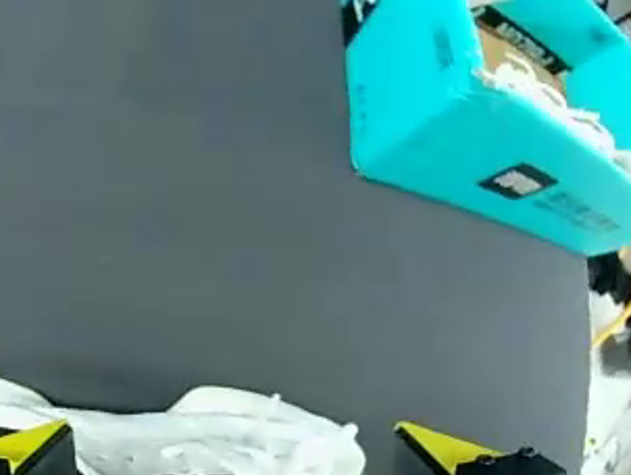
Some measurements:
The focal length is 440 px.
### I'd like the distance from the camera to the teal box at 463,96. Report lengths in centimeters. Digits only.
24.9

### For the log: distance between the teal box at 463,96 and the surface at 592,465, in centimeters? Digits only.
228.2

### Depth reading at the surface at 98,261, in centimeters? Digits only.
25.8

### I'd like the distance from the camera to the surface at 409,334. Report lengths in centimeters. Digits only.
35.2

